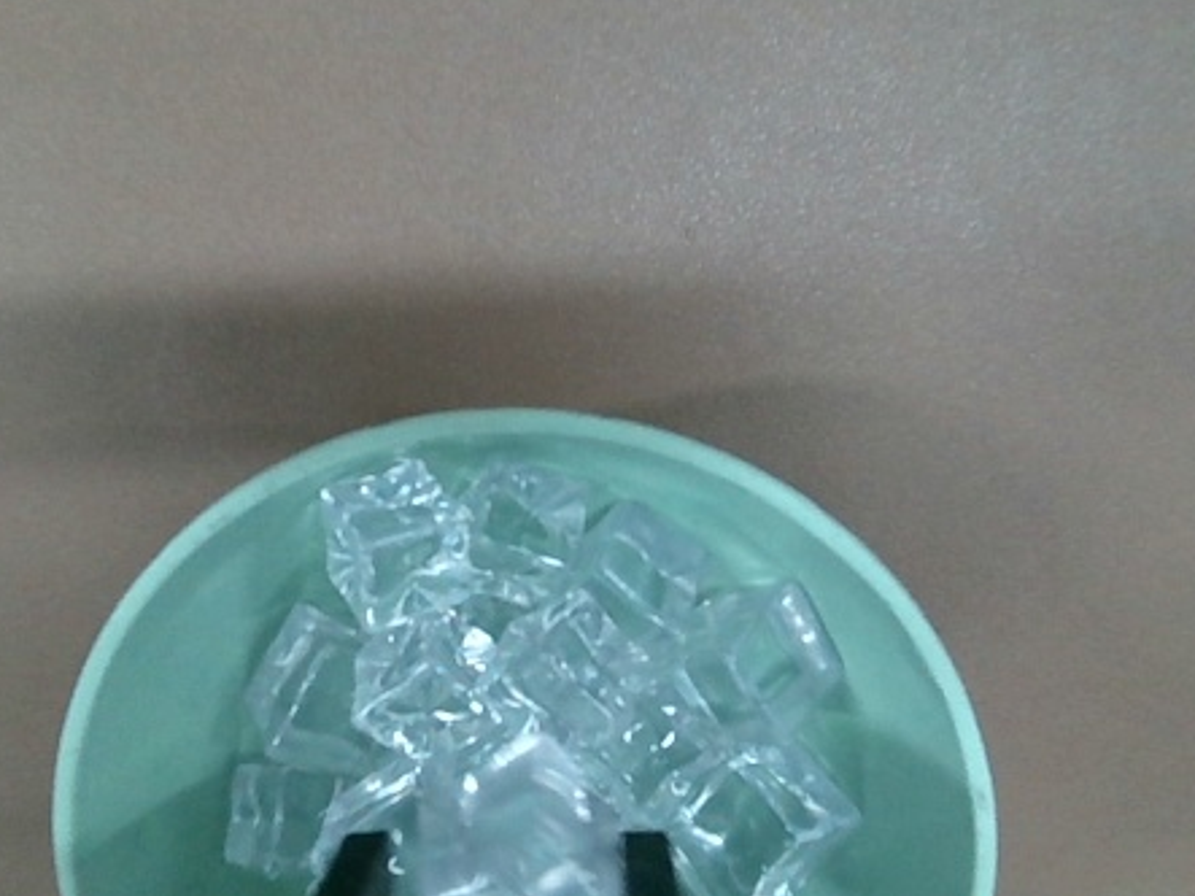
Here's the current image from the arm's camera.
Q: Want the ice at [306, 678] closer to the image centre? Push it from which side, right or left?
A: Left
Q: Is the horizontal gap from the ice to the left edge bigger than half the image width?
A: No
